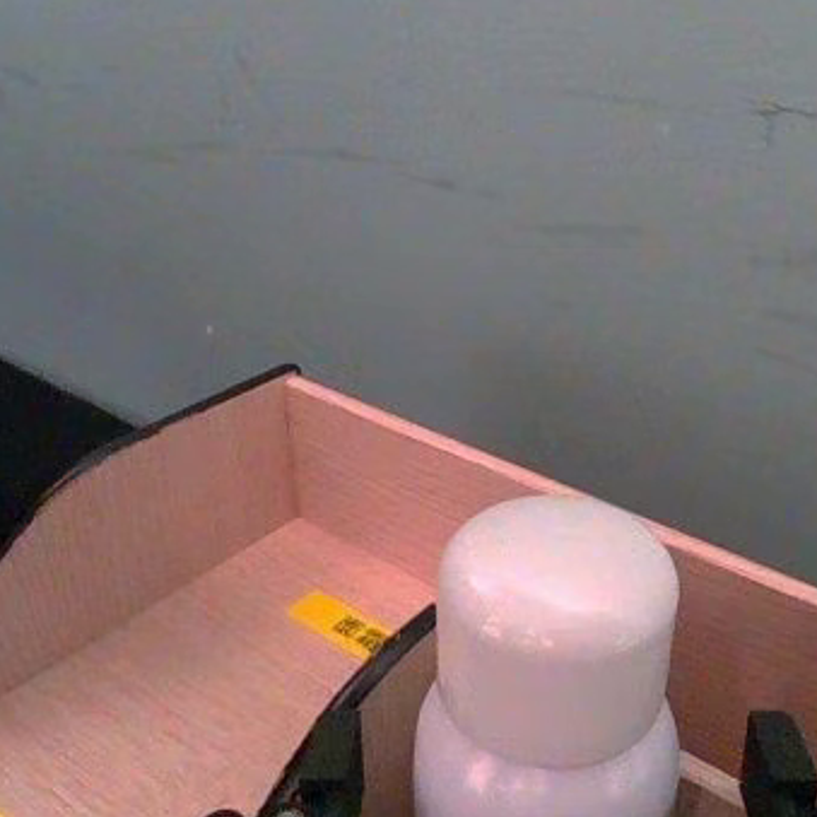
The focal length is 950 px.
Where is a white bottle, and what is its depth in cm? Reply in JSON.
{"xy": [545, 743], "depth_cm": 13.4}
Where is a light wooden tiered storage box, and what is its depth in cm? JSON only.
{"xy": [126, 683], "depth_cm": 26.0}
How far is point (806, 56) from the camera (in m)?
0.260
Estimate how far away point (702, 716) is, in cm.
25.1
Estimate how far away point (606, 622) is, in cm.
12.7
